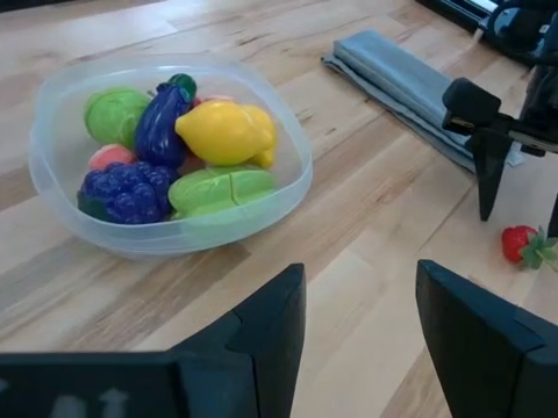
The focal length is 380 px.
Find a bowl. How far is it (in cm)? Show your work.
Location: (61, 115)
Edge pixels: (29, 161), (310, 148)
Apparent size = sqrt((310 - 29)^2 + (161 - 148)^2) = 281 px
Real size ≈ 18.0 cm
Distance = focal length * real size / apparent size = 380 * 18.0 / 281 = 24.3 cm
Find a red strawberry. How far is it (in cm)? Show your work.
Location: (526, 244)
Edge pixels: (528, 266), (531, 226)
Apparent size = sqrt((531 - 528)^2 + (266 - 226)^2) = 40 px
Real size ≈ 3.3 cm
Distance = focal length * real size / apparent size = 380 * 3.3 / 40 = 31.4 cm
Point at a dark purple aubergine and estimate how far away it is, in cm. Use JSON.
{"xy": [159, 144], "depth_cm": 24.6}
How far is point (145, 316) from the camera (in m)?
0.225
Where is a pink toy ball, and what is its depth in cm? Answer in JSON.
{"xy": [113, 152], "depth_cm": 24.5}
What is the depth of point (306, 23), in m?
0.499
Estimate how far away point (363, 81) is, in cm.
42.8
